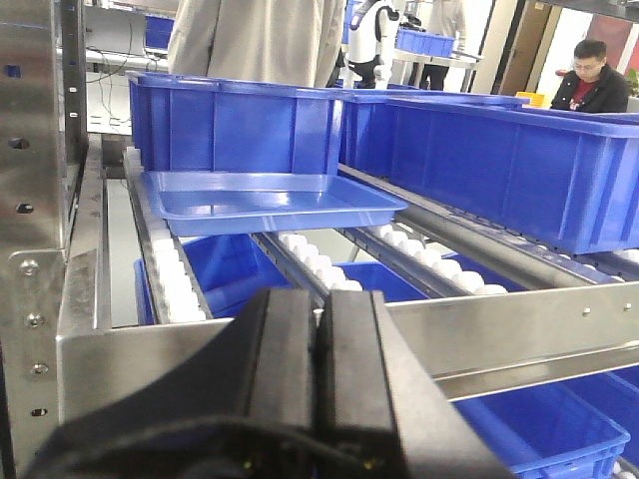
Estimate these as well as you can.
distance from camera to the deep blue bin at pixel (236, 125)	80.3 cm
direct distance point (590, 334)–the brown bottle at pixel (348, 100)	no brown bottle in view
